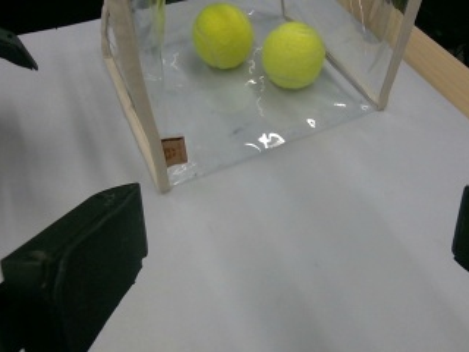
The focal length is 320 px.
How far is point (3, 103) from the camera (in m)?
0.328
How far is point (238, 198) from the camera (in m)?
0.280
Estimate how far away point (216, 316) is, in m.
0.227
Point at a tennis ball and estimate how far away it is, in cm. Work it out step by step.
Location: (222, 25)
Endpoints: (192, 35), (252, 35)
Size in the image = 252 - 192 = 60 px
Physical size: about 6.5 cm
Depth = focal length * physical size / size in the image = 320 * 6.5 / 60 = 34.7 cm
